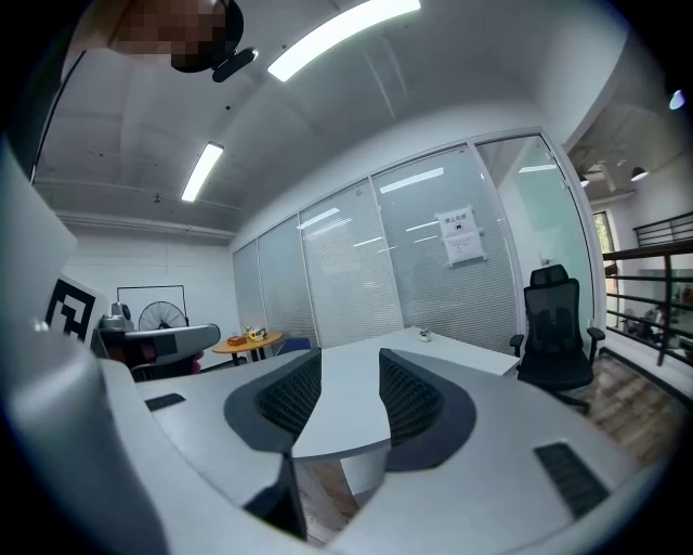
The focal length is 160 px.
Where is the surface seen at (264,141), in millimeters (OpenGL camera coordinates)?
(-1500, 2348, -2265)

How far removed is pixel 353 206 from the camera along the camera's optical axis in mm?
1895

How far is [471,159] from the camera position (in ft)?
4.062

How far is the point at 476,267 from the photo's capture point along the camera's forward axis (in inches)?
50.22

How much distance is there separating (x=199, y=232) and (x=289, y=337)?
118.44 inches

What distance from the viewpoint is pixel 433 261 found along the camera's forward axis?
1.468 metres

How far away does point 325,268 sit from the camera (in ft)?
6.843

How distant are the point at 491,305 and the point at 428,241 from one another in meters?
0.850

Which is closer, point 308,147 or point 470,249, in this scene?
point 470,249

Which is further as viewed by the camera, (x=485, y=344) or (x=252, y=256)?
(x=252, y=256)

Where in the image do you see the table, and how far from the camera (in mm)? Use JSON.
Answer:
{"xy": [347, 407], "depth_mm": 559}

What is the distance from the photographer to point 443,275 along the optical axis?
142.4cm

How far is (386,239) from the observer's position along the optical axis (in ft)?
5.553

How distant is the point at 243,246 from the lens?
10.613 ft

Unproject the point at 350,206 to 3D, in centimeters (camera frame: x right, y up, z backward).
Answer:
(1.8, 81.3, -191.7)

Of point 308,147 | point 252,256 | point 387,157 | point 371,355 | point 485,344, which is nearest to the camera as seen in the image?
point 371,355

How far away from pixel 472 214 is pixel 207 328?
6.059 ft

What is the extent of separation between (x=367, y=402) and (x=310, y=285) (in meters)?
1.794
